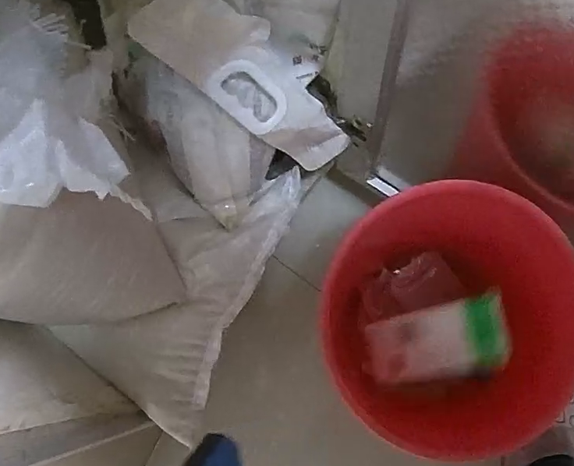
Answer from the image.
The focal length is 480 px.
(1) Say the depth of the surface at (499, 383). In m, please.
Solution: 0.417
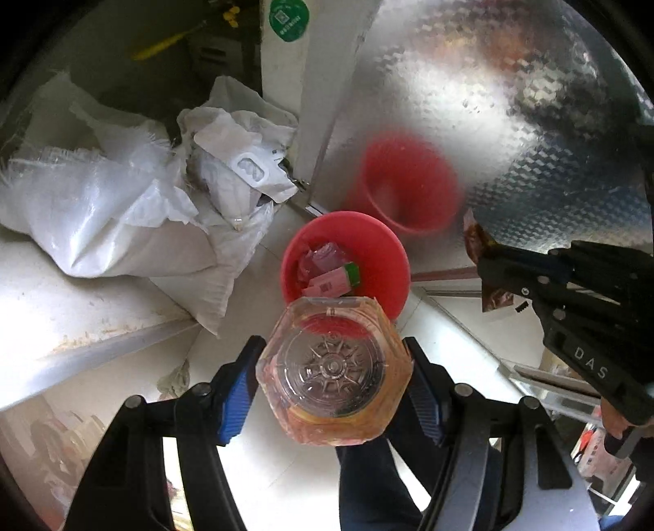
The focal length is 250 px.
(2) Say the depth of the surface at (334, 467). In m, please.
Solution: 0.607
